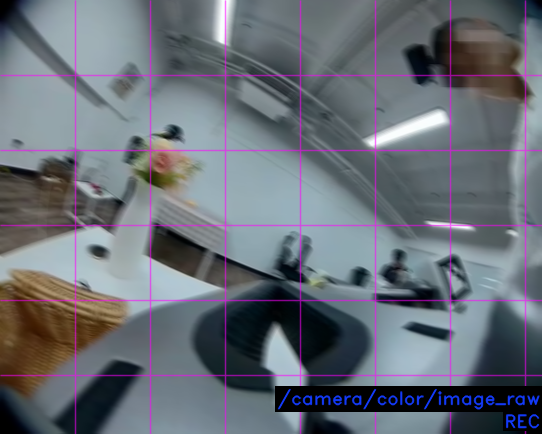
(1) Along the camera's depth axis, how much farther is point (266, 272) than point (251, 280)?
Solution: Approximately 0.47 m
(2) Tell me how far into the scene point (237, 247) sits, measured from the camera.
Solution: Approximately 2.53 m
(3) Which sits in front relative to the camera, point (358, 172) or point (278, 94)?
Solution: Point (278, 94)
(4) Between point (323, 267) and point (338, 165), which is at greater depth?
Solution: Point (323, 267)
